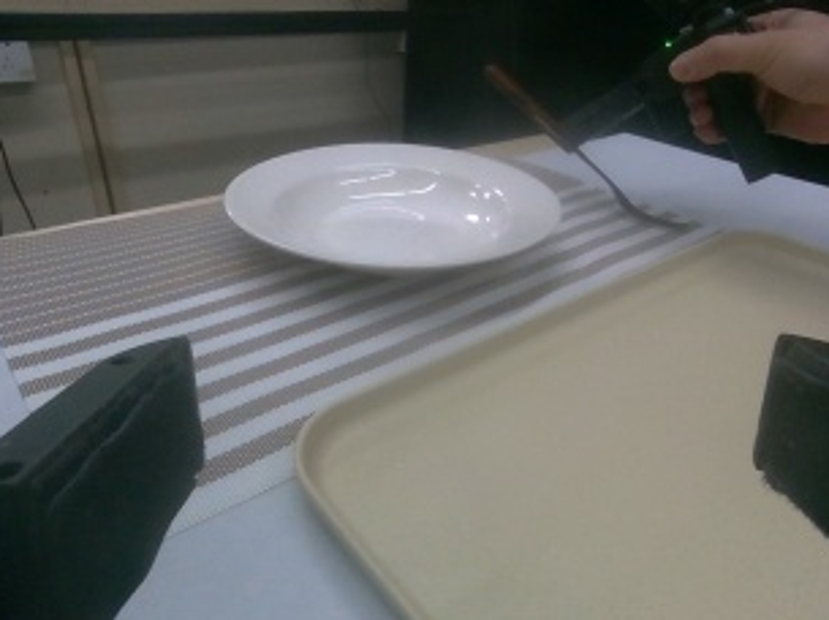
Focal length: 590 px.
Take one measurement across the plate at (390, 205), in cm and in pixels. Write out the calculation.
Physical span ≈ 20.6 cm
Opposite edges: (226, 206), (558, 206)
Apparent span = 558 - 226 = 332 px
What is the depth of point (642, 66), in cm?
39.3
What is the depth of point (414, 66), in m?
1.487
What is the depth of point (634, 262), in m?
0.393
